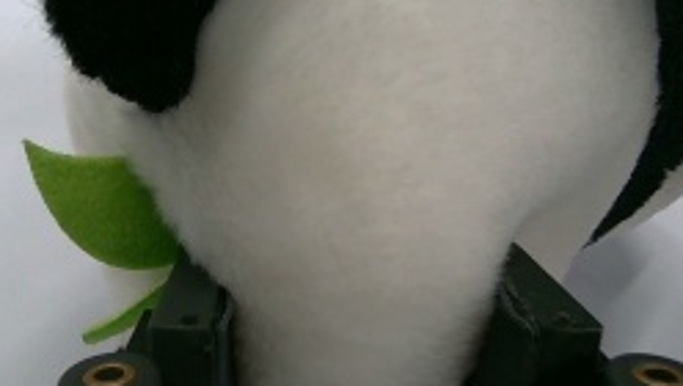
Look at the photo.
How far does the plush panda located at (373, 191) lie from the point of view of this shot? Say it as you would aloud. Four inches.
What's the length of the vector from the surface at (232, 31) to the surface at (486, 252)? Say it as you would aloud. Two inches.
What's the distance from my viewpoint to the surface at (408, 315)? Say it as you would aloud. Four inches.
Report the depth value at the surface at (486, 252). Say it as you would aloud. Three inches.
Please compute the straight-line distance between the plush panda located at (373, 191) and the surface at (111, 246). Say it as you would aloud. Two inches.
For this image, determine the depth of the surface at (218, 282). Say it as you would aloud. Three inches.
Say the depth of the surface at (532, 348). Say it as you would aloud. Three inches.
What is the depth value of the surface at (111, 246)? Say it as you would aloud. Four inches.
